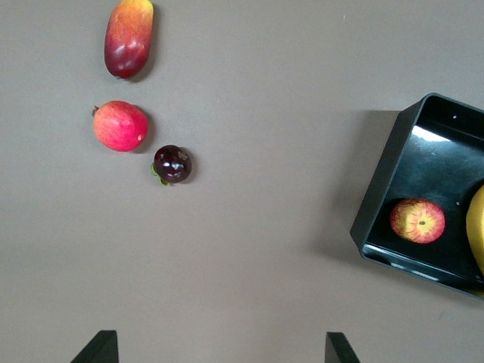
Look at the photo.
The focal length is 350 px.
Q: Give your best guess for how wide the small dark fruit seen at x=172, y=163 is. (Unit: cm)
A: 6 cm or so.
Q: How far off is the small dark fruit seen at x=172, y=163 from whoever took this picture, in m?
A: The depth is 0.54 m.
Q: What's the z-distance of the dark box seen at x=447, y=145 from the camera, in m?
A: The depth is 0.57 m.
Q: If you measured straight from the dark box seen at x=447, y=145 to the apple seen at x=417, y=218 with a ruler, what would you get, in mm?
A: About 144 mm.
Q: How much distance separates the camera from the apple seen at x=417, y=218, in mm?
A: Estimated at 526 mm.
